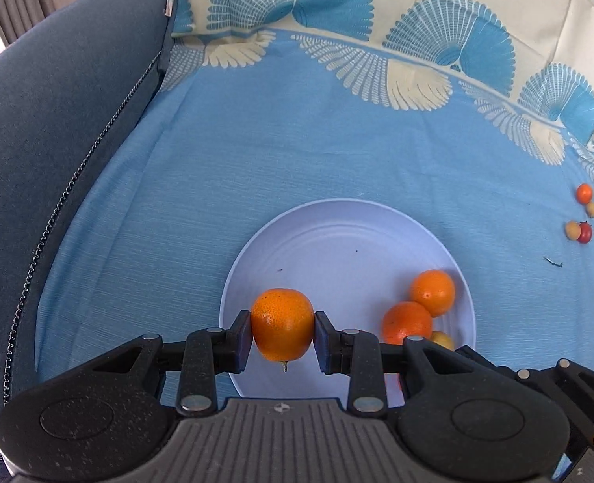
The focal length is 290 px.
Operator: I'm wondering how far the spot at x=331, y=135 is from the spot at x=431, y=330. [inches]
Robot: They're about 8.7 in apart.
Operator: I'm wondering how far the spot at x=275, y=25 is from the spot at x=477, y=111. [inches]
Robot: They're about 13.6 in apart.
Operator: I'm wondering how far the spot at x=234, y=358 is from the spot at x=207, y=168. [inches]
Robot: They're about 8.5 in apart.
Operator: How far back from the lens is the spot at x=321, y=348 in inches?
Robot: Depth: 4.4 in.
Operator: Which one is more in the foreground, the spot at x=275, y=25 or the spot at x=207, y=168?
Robot: It's the spot at x=207, y=168.
Operator: How far away from the viewer does the spot at x=477, y=111 sit in inches?
Robot: The depth is 14.7 in.
Operator: Please compare the spot at x=331, y=135 and the spot at x=234, y=358 and say which is nearer to the camera.
Robot: Should be the spot at x=234, y=358.
Operator: Can you tell how far the spot at x=431, y=330 is from the camera in inches?
Robot: Roughly 7.4 in from the viewpoint.
